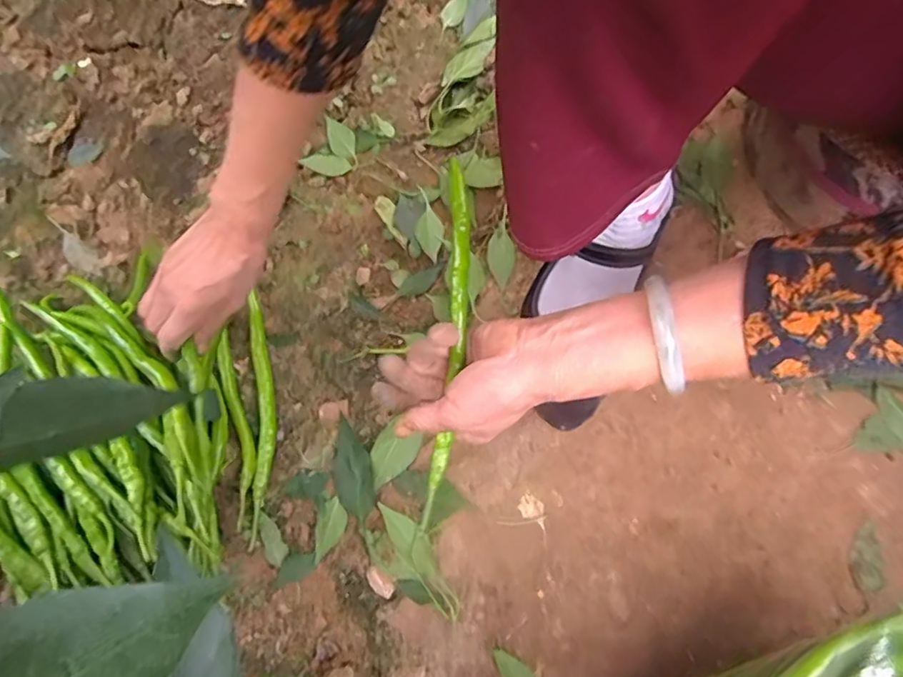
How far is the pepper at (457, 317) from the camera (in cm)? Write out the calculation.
Endpoints: (457, 159), (428, 532)
Physical span ≈ 27.4 cm
Apparent span = √((457 - 428)² + (532 - 159)²) = 374 px
Focal length ≈ 570 px
Distance = focal length · physical span / apparent span = 570 · 27.4 / 374 = 41.8 cm
